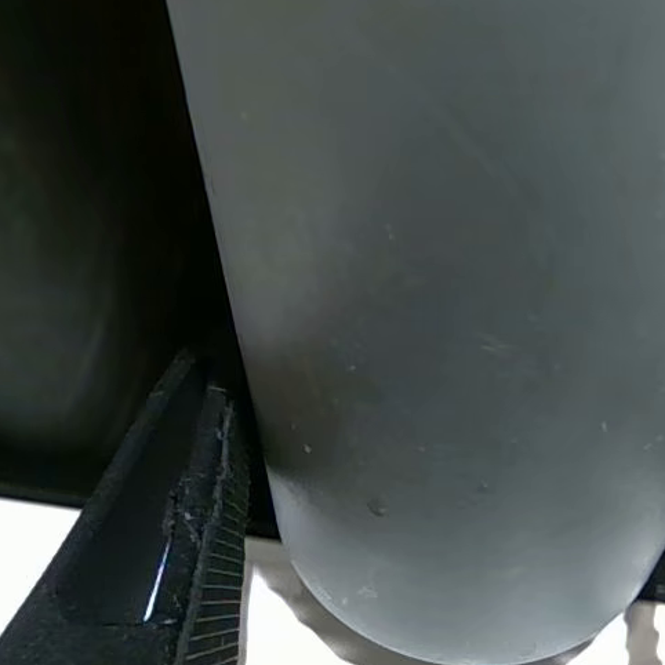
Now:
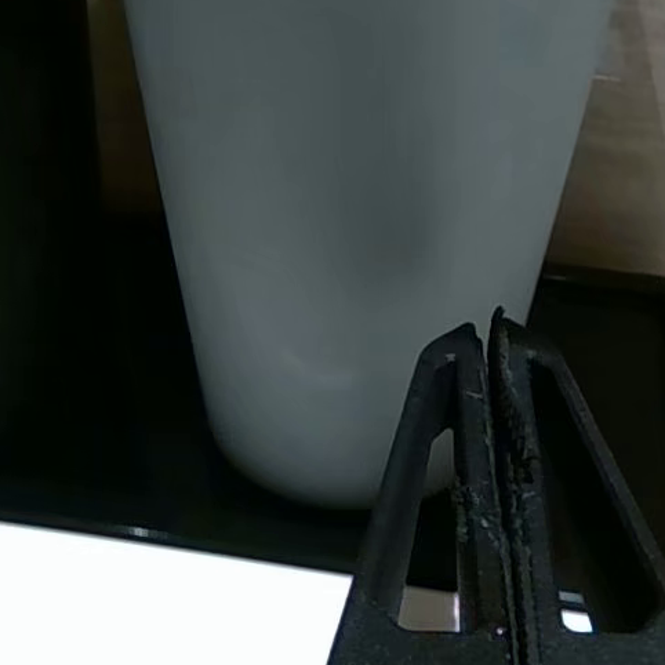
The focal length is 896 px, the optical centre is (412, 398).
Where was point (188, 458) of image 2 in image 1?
hidden
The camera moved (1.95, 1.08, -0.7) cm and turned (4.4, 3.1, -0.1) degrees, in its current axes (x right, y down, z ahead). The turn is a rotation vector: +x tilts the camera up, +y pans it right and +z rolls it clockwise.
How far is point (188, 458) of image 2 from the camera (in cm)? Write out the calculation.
In image 1: hidden, so can't triangulate
Estimated depth ≈ 17.0 cm
